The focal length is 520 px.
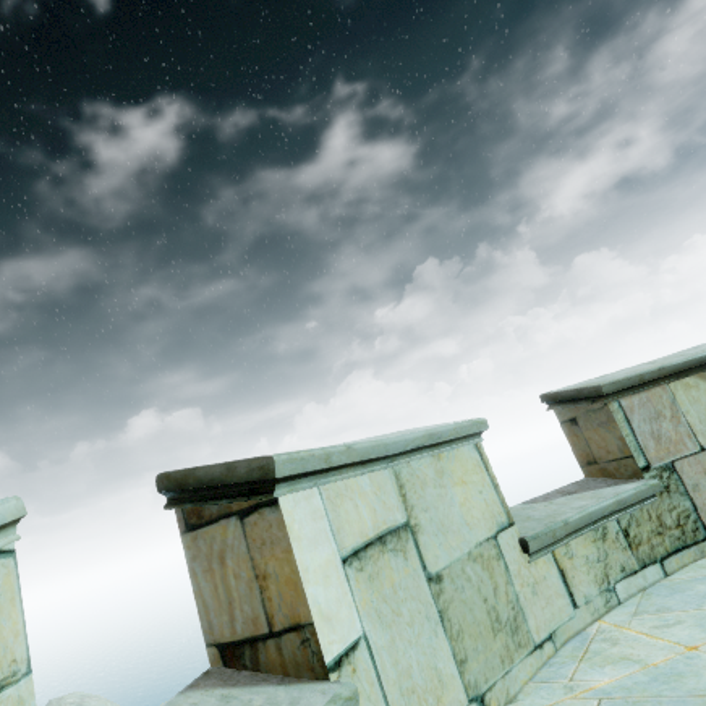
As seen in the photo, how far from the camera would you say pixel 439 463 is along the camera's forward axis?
127 inches

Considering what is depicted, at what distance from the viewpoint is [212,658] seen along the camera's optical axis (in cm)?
204

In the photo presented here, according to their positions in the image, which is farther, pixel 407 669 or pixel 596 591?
pixel 596 591

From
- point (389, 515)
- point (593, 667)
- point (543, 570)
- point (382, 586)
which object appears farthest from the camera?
point (543, 570)

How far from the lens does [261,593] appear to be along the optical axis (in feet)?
6.40

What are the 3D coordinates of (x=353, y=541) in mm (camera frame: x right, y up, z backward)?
(-13, -824, -2270)

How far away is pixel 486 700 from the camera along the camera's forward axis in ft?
8.78

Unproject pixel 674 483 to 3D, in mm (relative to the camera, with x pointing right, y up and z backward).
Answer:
(2470, -1031, -4414)

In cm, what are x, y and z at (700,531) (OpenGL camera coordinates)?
(261, -138, -433)

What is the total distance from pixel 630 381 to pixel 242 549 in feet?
12.3

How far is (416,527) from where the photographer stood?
2834 mm

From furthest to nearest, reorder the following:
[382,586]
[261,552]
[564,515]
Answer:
[564,515] → [382,586] → [261,552]

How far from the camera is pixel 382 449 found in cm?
275

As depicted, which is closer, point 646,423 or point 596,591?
point 596,591

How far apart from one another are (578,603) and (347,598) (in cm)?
220

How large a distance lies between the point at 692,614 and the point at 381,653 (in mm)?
2194

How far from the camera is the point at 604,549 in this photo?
392cm

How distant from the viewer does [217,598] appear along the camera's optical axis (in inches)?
80.7

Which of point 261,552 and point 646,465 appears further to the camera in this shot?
point 646,465

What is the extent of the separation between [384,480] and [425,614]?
65 centimetres

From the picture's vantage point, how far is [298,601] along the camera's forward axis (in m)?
1.87

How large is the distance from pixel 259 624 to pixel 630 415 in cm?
369

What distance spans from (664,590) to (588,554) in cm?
53
